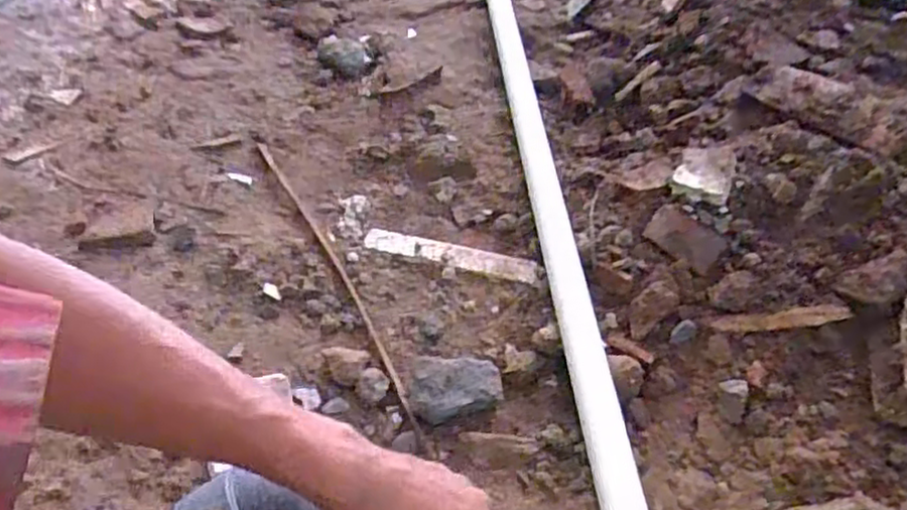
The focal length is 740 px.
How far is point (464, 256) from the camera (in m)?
0.741
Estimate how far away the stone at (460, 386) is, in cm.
61.1
